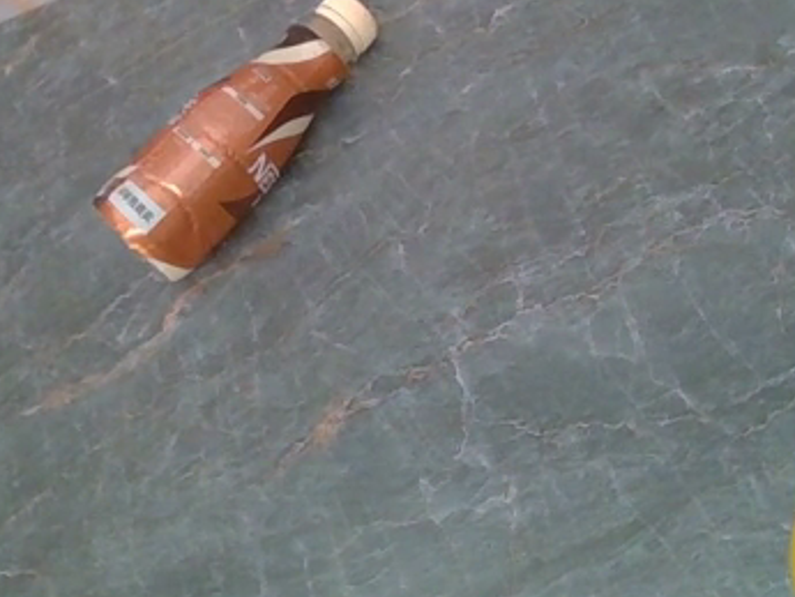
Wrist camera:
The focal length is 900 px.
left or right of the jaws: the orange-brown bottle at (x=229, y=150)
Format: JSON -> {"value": "left"}
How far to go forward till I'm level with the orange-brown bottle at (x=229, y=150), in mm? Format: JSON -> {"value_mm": 312}
